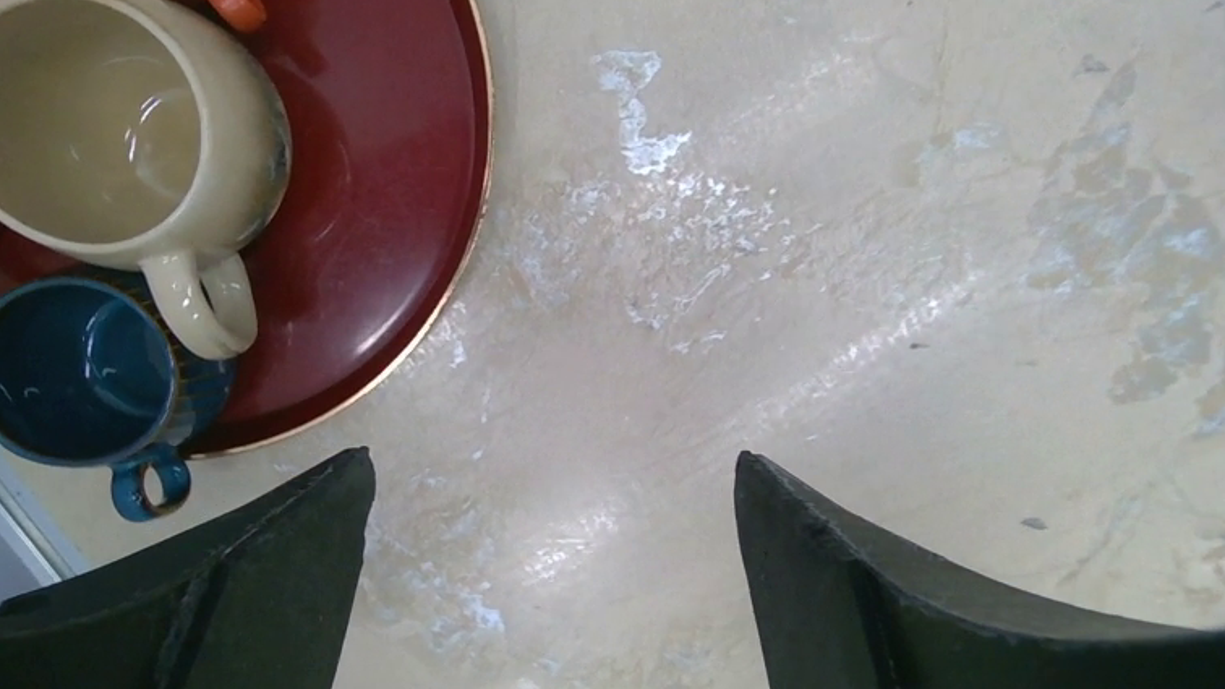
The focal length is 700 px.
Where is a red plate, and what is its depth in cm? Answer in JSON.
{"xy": [367, 46], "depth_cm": 31.0}
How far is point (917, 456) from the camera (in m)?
0.367
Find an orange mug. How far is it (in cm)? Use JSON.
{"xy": [239, 4], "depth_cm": 25.9}
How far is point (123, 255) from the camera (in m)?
0.239
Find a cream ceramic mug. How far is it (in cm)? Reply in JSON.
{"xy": [109, 117], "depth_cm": 29.1}
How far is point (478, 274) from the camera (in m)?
0.335
